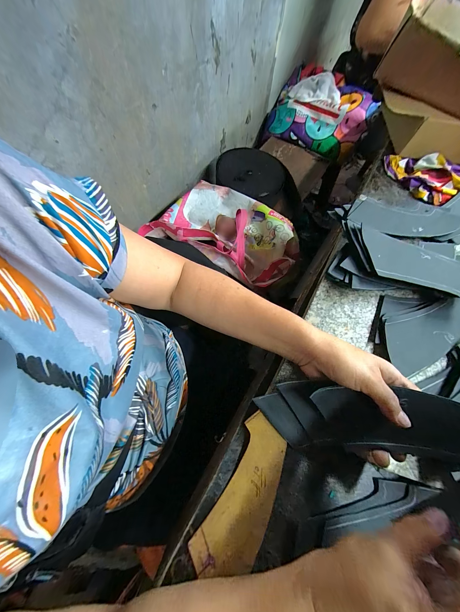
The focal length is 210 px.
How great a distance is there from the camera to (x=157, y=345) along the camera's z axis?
378mm

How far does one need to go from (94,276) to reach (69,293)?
0.094ft

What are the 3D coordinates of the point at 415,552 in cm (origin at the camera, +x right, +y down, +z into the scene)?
(13.1, 17.4, 14.7)

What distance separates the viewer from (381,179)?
1.437ft

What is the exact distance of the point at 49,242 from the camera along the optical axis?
0.159m

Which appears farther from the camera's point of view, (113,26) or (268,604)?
(113,26)

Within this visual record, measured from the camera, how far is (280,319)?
9.93 inches

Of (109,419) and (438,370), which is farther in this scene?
(438,370)

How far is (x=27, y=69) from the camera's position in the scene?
290mm

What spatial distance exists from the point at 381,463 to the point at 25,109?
2.124ft

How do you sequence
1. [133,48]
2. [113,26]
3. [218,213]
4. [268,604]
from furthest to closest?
[218,213]
[133,48]
[113,26]
[268,604]

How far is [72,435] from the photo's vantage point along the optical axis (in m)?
0.191

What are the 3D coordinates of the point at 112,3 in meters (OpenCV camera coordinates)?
(-0.179, -0.460, 0.316)

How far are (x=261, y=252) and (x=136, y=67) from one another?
0.439 meters

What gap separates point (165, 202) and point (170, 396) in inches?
22.45

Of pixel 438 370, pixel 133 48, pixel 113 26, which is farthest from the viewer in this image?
pixel 133 48

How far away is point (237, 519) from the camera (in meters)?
0.224

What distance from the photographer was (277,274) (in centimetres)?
55.3

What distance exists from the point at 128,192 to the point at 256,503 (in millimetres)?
655

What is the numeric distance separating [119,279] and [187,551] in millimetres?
292

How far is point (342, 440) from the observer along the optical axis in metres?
0.231

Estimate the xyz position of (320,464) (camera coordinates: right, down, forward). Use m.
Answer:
(0.110, 0.193, 0.254)

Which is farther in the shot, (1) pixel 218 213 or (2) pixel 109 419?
(1) pixel 218 213
